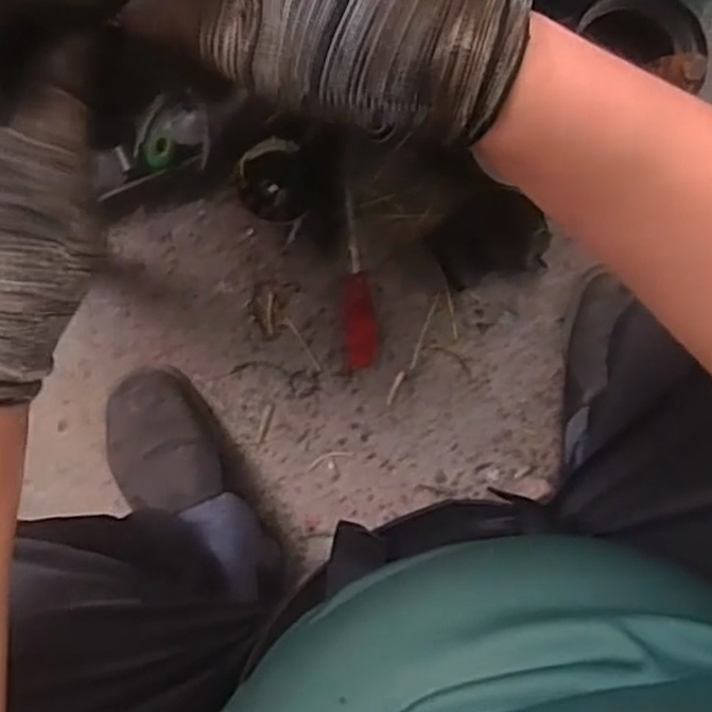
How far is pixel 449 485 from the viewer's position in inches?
33.46

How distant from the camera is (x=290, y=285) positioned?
2.577 ft

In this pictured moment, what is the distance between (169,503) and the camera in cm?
73.6

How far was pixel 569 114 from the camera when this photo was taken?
0.816 feet

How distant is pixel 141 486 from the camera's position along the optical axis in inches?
29.43

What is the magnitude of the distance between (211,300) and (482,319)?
0.286 metres

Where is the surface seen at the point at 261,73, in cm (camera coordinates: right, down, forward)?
(-3.2, -9.6, 24.7)

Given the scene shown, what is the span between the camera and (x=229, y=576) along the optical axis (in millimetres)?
691

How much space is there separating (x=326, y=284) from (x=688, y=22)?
16.41 inches

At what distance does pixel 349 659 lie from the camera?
0.353 m

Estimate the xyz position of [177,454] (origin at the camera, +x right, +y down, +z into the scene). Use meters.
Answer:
(-0.168, 0.088, 0.742)

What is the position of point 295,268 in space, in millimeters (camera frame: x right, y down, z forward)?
(-63, -96, 799)

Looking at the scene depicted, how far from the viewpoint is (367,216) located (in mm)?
793

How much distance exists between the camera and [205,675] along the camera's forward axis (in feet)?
1.442

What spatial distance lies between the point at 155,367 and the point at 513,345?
374 millimetres
